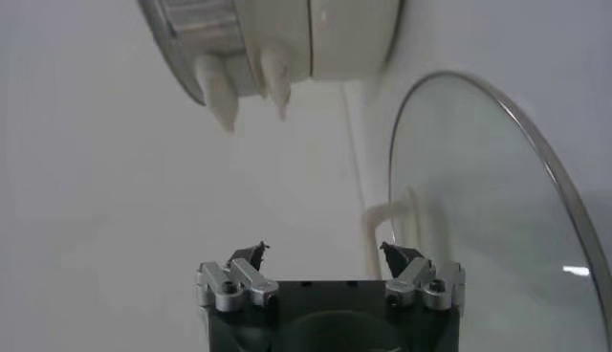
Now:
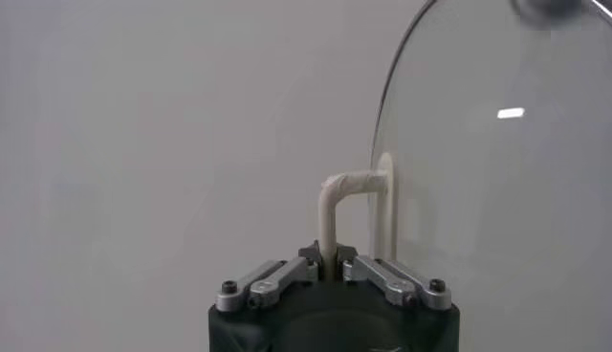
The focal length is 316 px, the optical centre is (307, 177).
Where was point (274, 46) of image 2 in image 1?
[86, 108]
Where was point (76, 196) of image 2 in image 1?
out of view
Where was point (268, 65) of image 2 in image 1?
[81, 124]
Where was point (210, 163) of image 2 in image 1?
[25, 211]
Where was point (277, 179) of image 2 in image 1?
[92, 218]
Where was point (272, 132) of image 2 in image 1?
[86, 178]
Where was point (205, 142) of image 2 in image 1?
[19, 193]
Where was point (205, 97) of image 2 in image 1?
[19, 153]
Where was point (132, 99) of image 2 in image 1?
out of view
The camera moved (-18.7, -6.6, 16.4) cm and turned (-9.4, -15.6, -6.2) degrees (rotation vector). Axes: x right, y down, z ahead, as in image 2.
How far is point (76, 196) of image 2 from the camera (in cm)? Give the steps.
Same point in image 1: out of view, so can't triangulate
Depth by eye ~ 61.2 cm
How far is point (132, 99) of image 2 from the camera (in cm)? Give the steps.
Same point in image 1: out of view, so can't triangulate
Depth by eye ~ 58.7 cm
